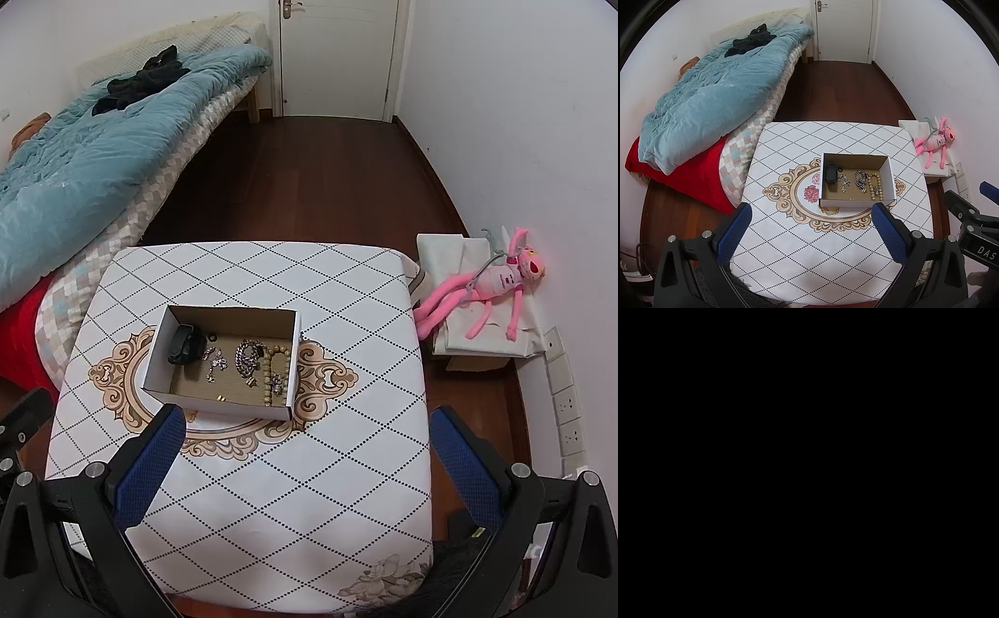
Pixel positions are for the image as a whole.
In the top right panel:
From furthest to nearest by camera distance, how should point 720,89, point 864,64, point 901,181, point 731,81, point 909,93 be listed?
point 864,64 → point 909,93 → point 731,81 → point 720,89 → point 901,181

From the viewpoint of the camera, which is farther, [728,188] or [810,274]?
[728,188]

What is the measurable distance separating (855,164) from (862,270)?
0.28 metres

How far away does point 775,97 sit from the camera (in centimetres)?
63.6

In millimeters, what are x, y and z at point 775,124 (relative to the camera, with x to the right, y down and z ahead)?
(-131, -138, 520)

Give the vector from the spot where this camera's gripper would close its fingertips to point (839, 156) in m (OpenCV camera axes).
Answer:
(0.072, -0.046, 0.227)

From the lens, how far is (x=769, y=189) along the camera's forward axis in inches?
15.18

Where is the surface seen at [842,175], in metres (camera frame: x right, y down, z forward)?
(0.089, 0.040, 0.392)

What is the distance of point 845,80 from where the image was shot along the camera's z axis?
59.04 inches

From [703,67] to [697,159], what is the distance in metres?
1.39

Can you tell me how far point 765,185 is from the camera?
15.46 inches

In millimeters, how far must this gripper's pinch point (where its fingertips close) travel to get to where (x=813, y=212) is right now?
237

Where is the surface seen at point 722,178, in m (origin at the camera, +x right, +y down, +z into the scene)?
(-0.282, 0.055, 0.397)

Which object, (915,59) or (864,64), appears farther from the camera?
(864,64)

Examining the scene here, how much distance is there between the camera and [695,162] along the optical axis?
0.38 meters

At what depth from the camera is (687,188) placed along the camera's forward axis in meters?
0.50

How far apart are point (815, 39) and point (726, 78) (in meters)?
1.83

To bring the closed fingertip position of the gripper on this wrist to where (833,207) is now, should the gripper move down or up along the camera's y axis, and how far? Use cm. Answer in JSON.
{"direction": "down", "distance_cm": 8.4}

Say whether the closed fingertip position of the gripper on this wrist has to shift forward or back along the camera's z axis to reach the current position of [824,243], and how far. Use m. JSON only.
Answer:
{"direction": "forward", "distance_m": 0.175}

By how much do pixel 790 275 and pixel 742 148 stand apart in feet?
1.33

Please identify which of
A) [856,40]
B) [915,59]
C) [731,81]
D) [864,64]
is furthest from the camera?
[864,64]

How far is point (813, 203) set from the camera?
36.0 cm

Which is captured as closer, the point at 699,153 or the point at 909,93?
the point at 699,153

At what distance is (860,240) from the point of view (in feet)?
0.99

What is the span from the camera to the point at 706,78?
759 millimetres

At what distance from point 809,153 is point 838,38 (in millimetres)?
2090

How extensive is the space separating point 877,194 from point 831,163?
0.497ft
